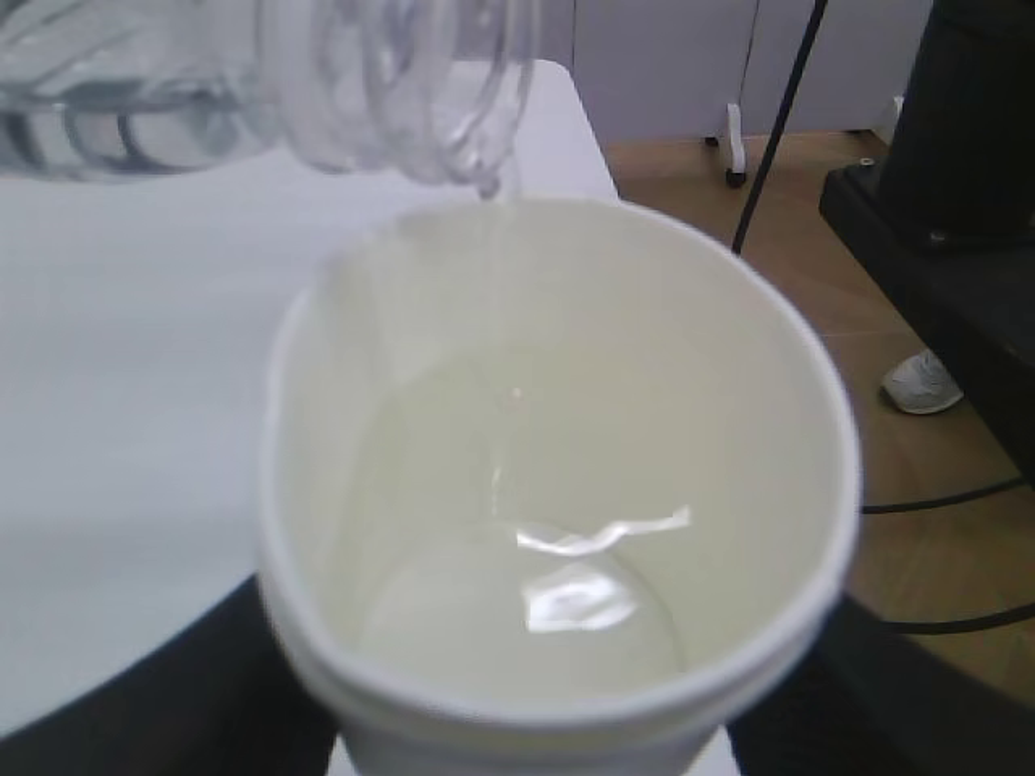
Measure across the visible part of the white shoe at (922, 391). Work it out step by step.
Real size ≈ 10.6 cm
Opposite edges: (902, 363), (937, 413)
Size in pixels = √((937 − 902)² + (413 − 363)²) = 61 px
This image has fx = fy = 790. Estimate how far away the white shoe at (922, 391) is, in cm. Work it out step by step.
Distance = focal length × real size / size in pixels = 790 × 10.6 / 61 = 137.3 cm
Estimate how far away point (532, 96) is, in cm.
57.0
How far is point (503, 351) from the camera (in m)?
0.12
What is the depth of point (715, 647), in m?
0.11
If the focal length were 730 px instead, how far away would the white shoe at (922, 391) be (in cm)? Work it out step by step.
Distance = focal length × real size / size in pixels = 730 × 10.6 / 61 = 126.9 cm
